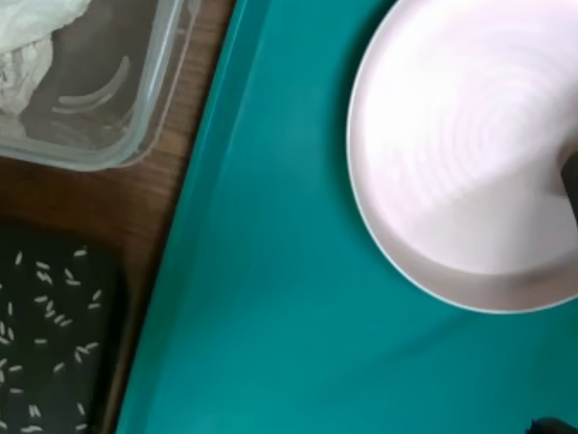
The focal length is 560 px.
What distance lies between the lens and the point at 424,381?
32.2cm

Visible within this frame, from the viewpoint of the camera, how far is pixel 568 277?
31.5 cm

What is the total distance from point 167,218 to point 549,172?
0.678ft

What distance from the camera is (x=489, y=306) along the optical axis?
0.303 metres

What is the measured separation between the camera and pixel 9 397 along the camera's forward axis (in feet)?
0.924

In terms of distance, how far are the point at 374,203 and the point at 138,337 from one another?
0.144 m

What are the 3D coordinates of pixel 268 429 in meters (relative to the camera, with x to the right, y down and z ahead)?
(-0.012, 0.121, 0.311)

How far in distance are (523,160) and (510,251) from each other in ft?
0.163

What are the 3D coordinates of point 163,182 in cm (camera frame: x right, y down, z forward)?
(-6.4, -1.7, 28.1)

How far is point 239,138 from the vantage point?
0.282 metres

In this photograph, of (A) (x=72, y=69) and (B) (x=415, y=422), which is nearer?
(A) (x=72, y=69)

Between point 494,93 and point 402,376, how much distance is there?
162mm

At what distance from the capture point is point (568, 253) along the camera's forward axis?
31.8cm

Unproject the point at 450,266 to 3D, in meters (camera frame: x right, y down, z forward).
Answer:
(0.087, 0.027, 0.308)

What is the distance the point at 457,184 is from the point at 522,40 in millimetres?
80

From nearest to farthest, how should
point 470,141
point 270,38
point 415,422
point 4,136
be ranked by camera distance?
point 4,136 → point 270,38 → point 470,141 → point 415,422

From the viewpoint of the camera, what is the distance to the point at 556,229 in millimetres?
315

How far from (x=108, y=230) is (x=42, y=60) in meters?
0.086

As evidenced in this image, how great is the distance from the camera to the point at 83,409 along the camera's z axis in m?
0.289

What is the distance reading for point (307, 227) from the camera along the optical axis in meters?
0.296

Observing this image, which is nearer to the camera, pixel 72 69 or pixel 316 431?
pixel 72 69

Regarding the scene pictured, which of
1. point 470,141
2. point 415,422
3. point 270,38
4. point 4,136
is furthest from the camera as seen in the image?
point 415,422
